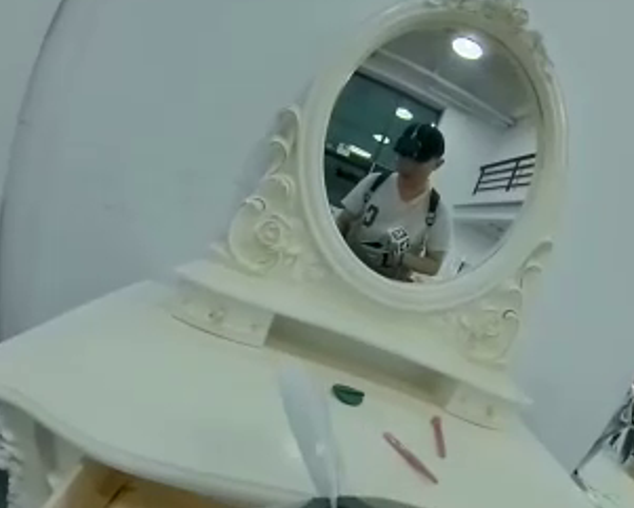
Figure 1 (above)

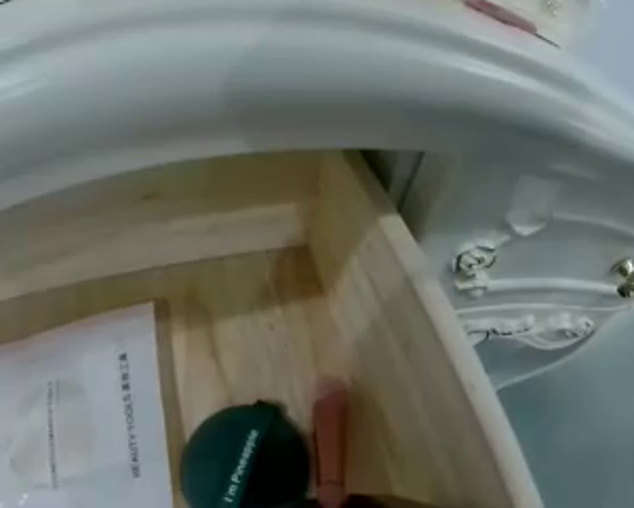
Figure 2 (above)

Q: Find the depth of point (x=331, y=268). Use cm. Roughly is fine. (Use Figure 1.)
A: 64 cm.
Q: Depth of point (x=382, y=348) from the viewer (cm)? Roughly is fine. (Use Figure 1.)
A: 54 cm.
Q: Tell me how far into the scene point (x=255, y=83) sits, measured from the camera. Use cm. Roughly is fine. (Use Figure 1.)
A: 64 cm.
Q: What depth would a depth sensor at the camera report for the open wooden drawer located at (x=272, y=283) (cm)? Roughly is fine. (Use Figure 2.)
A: 18 cm.
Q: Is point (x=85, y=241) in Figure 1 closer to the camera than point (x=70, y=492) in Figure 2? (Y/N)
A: N.
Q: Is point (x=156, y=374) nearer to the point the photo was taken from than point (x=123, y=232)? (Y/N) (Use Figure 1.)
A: Y.
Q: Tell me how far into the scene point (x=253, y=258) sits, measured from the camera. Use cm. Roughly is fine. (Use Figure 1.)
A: 64 cm.
